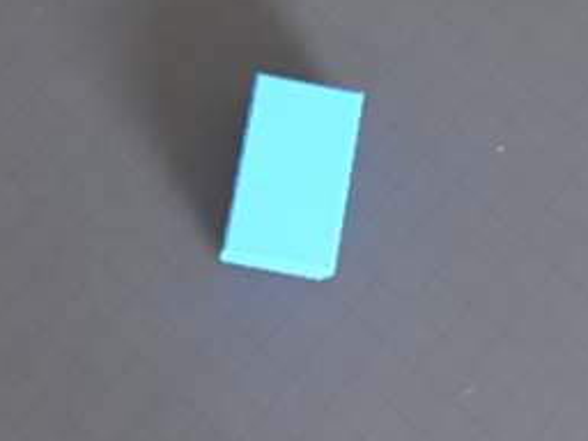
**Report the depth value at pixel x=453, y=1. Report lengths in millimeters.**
roughly 454 millimeters

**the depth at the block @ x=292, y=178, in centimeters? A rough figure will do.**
roughly 39 centimeters

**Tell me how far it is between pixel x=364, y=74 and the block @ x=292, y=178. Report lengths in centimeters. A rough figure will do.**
roughly 8 centimeters

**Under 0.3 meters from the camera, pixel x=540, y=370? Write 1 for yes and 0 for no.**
0

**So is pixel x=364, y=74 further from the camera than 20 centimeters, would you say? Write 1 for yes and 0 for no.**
1

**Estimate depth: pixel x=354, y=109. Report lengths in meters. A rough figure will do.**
roughly 0.40 meters

